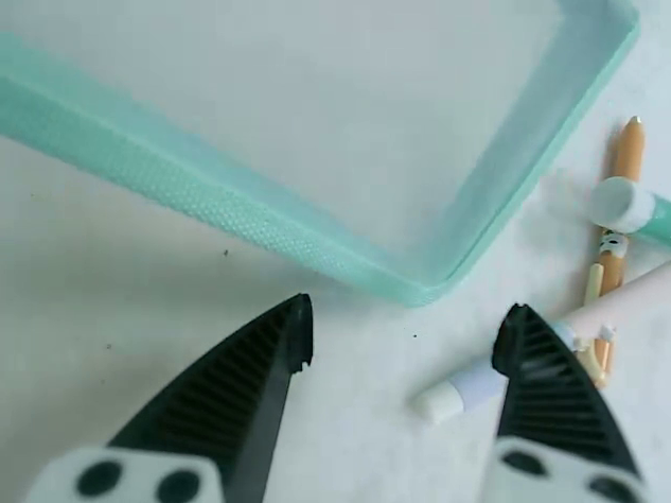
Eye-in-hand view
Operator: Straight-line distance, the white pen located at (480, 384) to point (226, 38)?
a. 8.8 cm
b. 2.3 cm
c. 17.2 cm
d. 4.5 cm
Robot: c
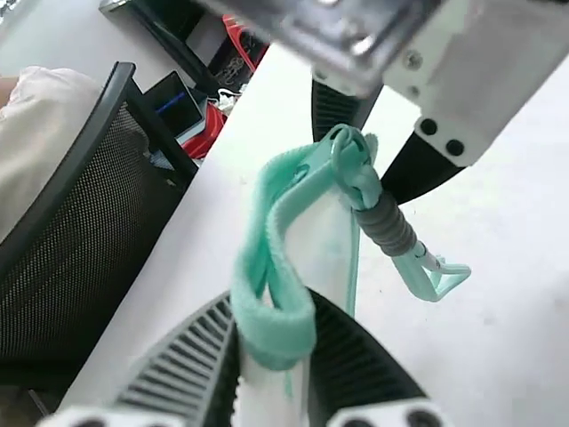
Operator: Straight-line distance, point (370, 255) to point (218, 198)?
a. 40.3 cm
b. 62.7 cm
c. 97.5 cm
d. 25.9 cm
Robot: d
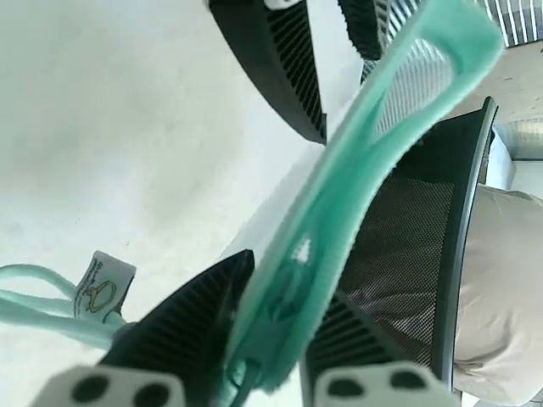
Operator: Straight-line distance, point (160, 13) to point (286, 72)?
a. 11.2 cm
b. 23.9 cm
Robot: b
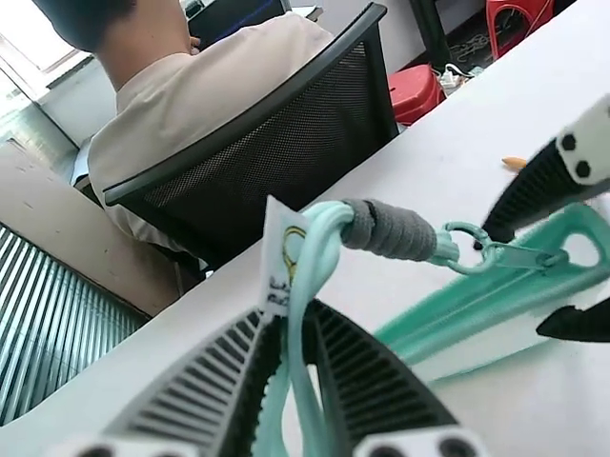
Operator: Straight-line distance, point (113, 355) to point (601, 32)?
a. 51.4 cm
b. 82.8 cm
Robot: b
